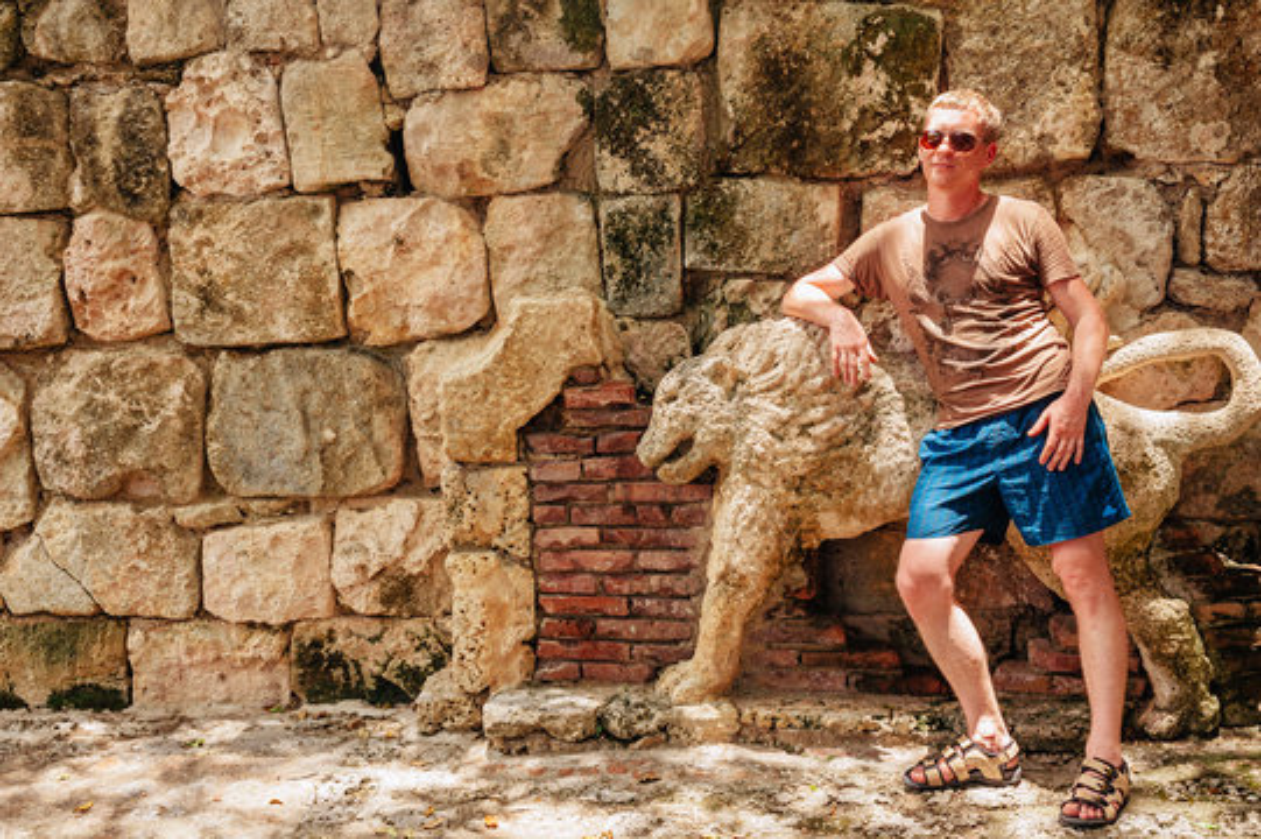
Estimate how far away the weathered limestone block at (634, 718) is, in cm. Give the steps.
Endpoints: (598, 714), (669, 714)
True size ≈ 20.3 cm
Apparent size = 669 - 598 = 71 px
Focal length ≈ 1080 px
Distance = focal length * true size / apparent size = 1080 * 20.3 / 71 = 308.8 cm
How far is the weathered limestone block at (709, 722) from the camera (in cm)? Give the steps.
Endpoints: (668, 726), (740, 720)
True size ≈ 20.2 cm
Apparent size = sqrt((740 - 668)^2 + (726 - 720)^2) = 72 px
Distance = focal length * true size / apparent size = 1080 * 20.2 / 72 = 303.0 cm
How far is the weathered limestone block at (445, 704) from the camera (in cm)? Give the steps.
Endpoints: (415, 699), (485, 699)
True size ≈ 21.8 cm
Apparent size = 485 - 415 = 70 px
Distance = focal length * true size / apparent size = 1080 * 21.8 / 70 = 336.3 cm
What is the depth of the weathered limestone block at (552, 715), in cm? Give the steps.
Endpoints: (482, 710), (609, 697)
True size ≈ 36.7 cm
Apparent size = sqrt((609 - 482)^2 + (710 - 697)^2) = 128 px
Distance = focal length * true size / apparent size = 1080 * 36.7 / 128 = 309.7 cm
